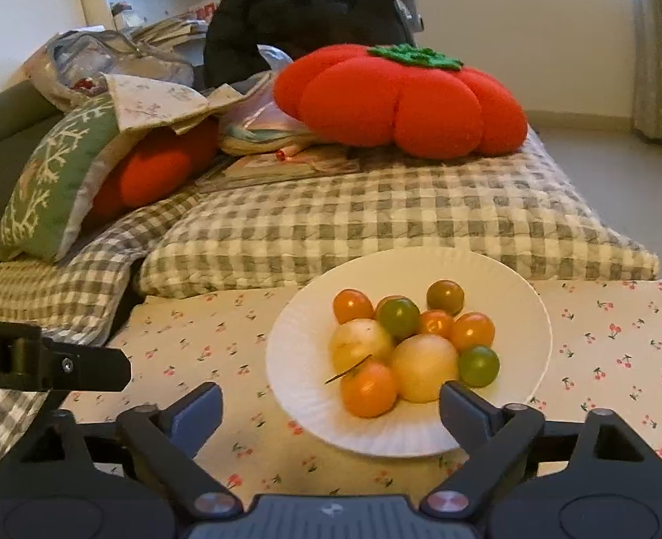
The scene depth at the grey-checked quilt at [387, 216] is 0.399m.
In camera coordinates, pixel [257, 121] has a depth of 0.625m.
Between the large tomato-shaped cushion at [403, 99] and pixel [498, 0], the one lying at greater depth is pixel [498, 0].
The depth of the green embroidered pillow at [52, 189] minus the depth of pixel [495, 189] comes out to 0.073m.
From the lens, pixel [660, 223] is about 1.007m away.
